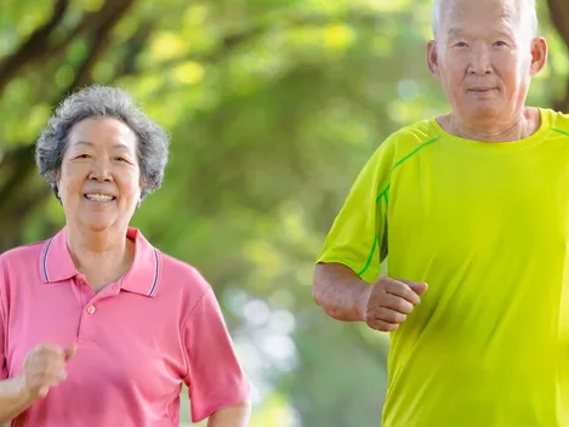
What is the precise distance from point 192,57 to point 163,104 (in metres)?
2.58

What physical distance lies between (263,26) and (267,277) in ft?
45.8

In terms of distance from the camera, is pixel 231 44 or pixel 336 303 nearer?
pixel 336 303

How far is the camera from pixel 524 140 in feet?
16.7

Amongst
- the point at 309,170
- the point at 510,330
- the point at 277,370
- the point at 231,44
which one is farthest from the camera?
the point at 277,370

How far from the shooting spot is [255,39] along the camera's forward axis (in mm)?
18990

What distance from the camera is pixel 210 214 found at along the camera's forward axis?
24041 mm

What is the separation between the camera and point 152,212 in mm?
24089

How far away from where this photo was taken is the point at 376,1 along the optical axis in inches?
775

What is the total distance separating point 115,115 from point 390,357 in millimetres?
1003

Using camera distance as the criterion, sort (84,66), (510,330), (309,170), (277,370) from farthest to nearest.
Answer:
(277,370)
(309,170)
(84,66)
(510,330)

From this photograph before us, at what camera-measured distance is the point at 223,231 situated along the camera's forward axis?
83.6 ft

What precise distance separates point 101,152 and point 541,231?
3.97ft

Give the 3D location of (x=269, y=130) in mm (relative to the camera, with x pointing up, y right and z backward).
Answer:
(870, -152, -21825)

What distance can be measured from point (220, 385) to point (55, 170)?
723mm

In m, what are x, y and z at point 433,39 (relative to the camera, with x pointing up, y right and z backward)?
(0.44, 0.38, -5.28)

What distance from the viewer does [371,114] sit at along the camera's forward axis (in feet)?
73.1

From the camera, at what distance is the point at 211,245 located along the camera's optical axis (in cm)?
2566

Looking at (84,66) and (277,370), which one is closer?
(84,66)

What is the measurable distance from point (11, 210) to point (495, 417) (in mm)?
11909

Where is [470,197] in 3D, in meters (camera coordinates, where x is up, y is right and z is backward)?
(0.04, 0.44, -4.98)

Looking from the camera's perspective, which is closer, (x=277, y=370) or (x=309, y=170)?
(x=309, y=170)

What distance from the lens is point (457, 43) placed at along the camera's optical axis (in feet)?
16.6
